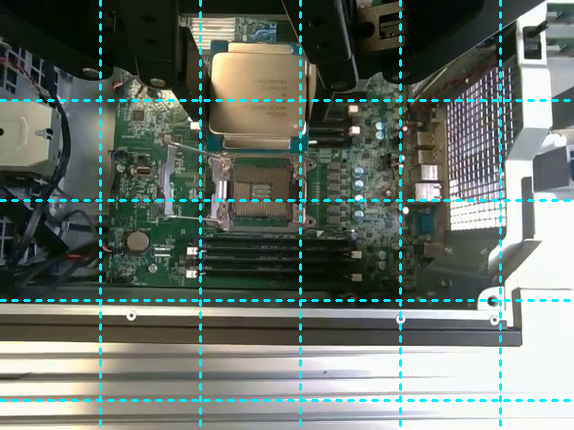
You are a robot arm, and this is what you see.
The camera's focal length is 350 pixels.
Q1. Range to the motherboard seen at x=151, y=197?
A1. About 33.7 cm

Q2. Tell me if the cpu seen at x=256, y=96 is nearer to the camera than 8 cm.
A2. No

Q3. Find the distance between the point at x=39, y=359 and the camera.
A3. About 33.6 cm

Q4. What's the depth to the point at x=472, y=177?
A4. About 26.7 cm

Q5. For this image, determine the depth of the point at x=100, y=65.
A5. About 9.7 cm

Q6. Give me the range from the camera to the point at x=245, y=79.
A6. About 14.5 cm

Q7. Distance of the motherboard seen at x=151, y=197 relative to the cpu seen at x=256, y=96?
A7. About 22.8 cm

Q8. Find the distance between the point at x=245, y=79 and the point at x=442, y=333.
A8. About 15.9 cm

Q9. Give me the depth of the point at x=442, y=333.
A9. About 18.4 cm

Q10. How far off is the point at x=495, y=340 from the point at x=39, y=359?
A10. About 38.7 cm

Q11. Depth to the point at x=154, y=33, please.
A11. About 8.0 cm

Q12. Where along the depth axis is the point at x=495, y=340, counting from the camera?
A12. About 18.4 cm

